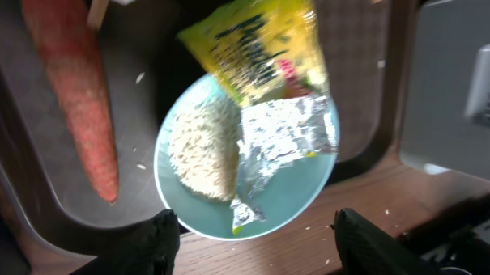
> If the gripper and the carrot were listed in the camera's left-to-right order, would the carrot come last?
no
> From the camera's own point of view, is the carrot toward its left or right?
left
